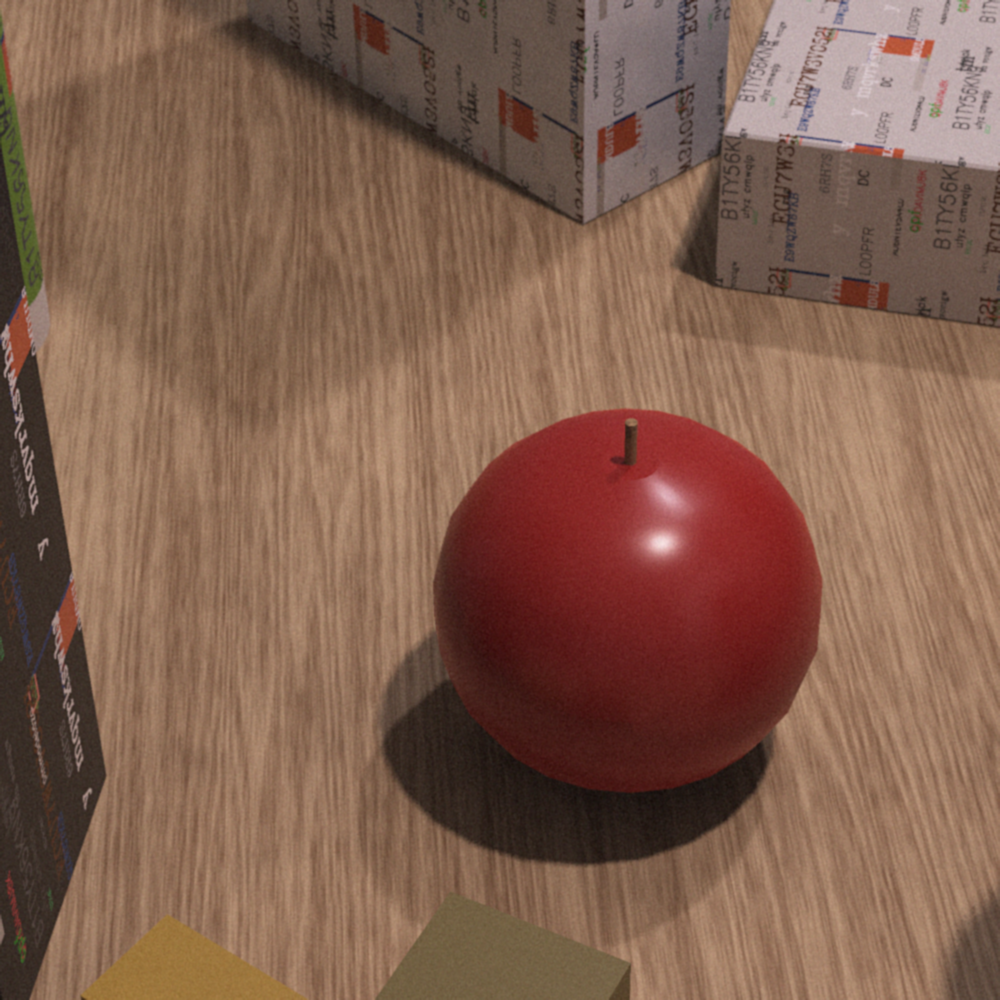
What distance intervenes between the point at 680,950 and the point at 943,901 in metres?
0.056

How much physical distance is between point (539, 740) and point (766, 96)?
22.9 cm

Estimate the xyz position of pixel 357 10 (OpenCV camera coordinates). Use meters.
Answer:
(-0.042, -0.145, 0.751)

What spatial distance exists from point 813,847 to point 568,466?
9.8cm

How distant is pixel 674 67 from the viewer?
0.705 meters

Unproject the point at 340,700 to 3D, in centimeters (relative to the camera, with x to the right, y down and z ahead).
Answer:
(-3.6, 4.5, 57.0)

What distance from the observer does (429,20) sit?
28.53 inches

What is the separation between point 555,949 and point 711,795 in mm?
89

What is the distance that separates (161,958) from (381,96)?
34.6cm

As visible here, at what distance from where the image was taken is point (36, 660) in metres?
0.492

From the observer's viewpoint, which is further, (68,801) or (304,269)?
(304,269)

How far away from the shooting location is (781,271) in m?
0.679

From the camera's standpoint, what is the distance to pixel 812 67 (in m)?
0.680

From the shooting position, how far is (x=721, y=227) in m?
0.675

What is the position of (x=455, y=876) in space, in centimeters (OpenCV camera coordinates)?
(-0.9, 7.9, 52.9)

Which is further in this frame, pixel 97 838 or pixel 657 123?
pixel 657 123

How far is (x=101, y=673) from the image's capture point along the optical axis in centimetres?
57.7

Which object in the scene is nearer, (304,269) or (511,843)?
(511,843)

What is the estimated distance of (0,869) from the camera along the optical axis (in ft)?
1.572

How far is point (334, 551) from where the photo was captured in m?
0.608

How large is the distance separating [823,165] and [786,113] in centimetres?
1.9
